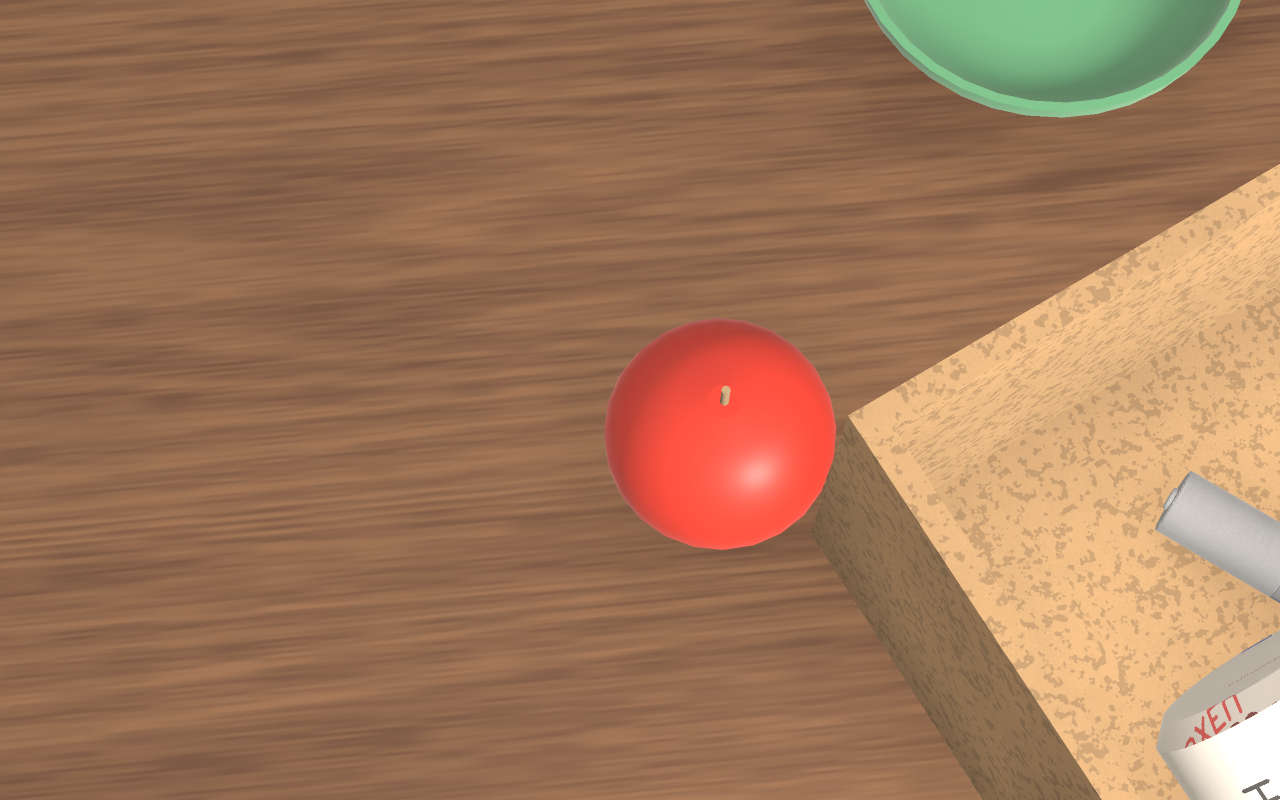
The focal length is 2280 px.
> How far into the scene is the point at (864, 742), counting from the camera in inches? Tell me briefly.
Somewhere near 26.8 inches.
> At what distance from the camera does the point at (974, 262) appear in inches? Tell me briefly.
28.7 inches or so.
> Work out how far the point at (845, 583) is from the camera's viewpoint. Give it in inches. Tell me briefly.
Roughly 27.3 inches from the viewpoint.
